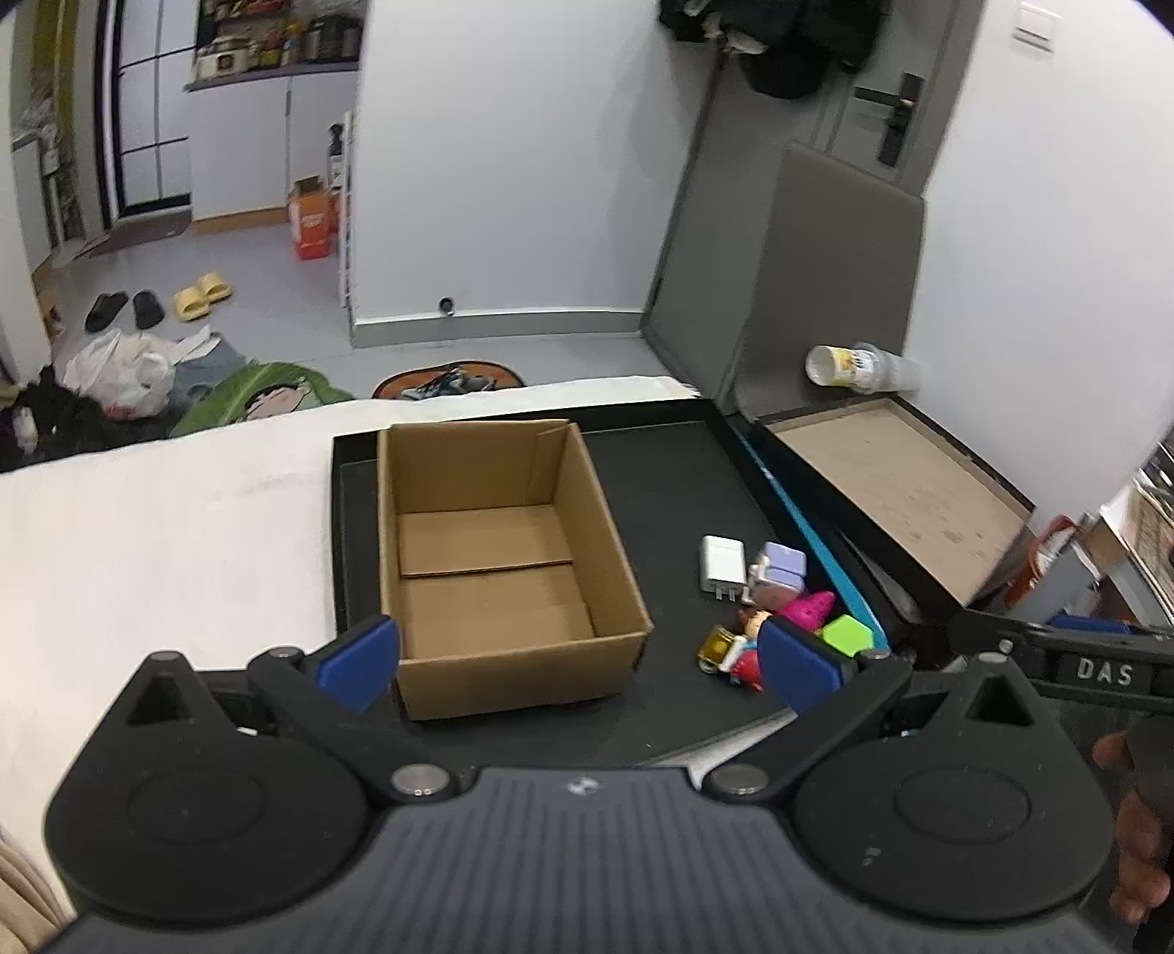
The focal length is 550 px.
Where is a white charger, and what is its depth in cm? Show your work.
Position in the image: (719, 563)
Edges: (722, 536), (722, 599)
Span in the image = 599 - 536 = 63 px
True span ≈ 5.8 cm
Distance from the camera = focal length · true span / span in the image = 550 · 5.8 / 63 = 50.6 cm
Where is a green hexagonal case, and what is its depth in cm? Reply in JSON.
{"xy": [849, 632], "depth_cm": 39.6}
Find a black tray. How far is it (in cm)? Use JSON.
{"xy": [662, 468], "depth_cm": 57.0}
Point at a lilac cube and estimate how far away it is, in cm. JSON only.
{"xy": [781, 574], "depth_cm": 44.4}
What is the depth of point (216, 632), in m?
0.355
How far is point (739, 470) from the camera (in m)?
0.578
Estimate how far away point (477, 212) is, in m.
1.322
